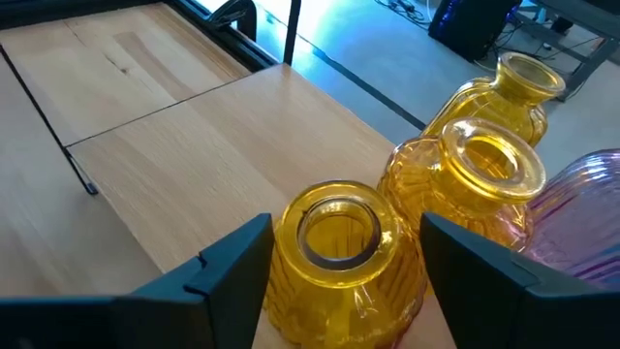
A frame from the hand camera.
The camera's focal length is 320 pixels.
Prompt: Suppose the gripper picks items starting from the bottom of the frame and working up. Which of the amber vase at column 463, row 174 or the yellow vase at column 347, row 285 does it pick second?
(A) the yellow vase
(B) the amber vase
Response: (B) the amber vase

Prompt: If the yellow vase at column 347, row 285 is nudged a bit to the right in the camera view, does the horizontal gap between it and the amber vase at column 463, row 174 shrink?
(A) yes
(B) no
Response: (A) yes

